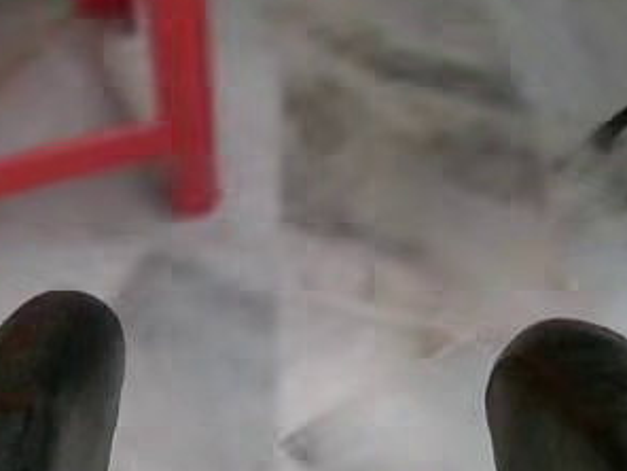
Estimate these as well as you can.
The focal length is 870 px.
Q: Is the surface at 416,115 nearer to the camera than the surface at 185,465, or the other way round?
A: the surface at 185,465
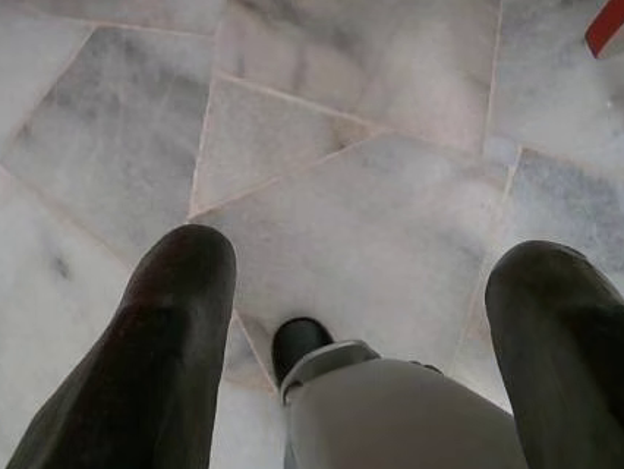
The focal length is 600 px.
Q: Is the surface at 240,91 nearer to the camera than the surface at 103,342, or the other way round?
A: the surface at 103,342
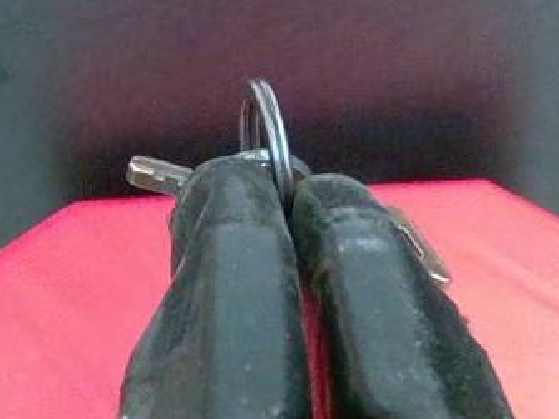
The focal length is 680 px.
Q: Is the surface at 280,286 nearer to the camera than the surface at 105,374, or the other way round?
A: the surface at 280,286
